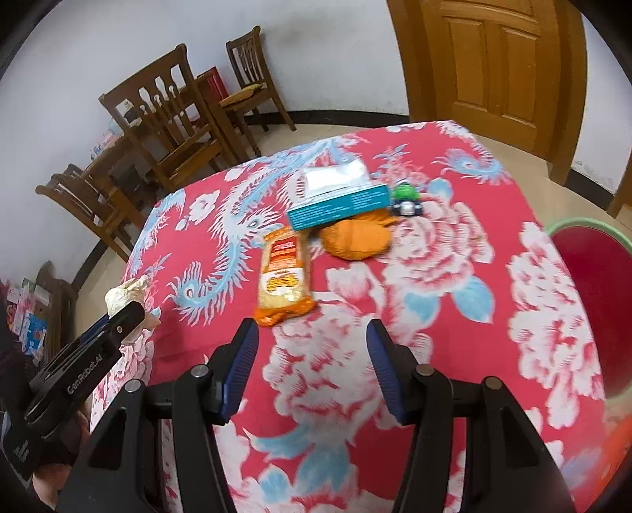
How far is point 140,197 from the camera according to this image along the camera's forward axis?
1111 millimetres

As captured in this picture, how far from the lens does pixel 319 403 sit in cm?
14.7

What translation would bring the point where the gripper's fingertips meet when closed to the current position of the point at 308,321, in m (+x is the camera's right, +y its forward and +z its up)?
(-0.005, 0.057, -0.010)

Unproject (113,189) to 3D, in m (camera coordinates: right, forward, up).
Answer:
(-0.976, 0.847, 0.352)

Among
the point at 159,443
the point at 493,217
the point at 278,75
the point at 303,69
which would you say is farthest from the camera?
the point at 278,75

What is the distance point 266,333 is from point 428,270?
14.0cm

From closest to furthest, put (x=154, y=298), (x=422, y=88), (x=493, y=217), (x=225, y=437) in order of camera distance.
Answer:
(x=225, y=437) → (x=493, y=217) → (x=154, y=298) → (x=422, y=88)

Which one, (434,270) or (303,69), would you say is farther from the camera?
(303,69)

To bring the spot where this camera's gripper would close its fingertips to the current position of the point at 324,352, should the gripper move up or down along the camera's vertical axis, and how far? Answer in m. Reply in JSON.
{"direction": "down", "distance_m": 0.030}

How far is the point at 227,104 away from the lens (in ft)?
4.494

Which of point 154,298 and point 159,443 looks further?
point 154,298

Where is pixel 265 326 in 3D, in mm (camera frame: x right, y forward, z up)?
(-40, 194, -54)

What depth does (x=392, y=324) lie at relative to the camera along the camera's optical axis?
0.541ft

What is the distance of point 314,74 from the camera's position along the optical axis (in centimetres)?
128.6

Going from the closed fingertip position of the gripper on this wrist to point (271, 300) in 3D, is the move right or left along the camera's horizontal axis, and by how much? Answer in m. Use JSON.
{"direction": "left", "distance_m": 0.033}

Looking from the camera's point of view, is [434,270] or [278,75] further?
[278,75]

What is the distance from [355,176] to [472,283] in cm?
15.2

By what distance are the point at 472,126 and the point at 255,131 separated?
1788mm

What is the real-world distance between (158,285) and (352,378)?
0.861ft

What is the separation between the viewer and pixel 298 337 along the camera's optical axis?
0.181 meters

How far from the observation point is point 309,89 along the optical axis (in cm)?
141.5

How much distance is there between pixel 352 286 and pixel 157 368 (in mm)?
217

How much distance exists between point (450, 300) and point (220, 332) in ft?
0.639

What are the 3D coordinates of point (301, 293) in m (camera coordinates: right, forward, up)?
(-0.009, 0.180, -0.023)

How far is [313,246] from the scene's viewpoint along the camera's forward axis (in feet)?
0.751

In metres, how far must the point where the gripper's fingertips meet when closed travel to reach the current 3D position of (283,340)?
0.064

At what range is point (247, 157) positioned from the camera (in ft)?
4.509
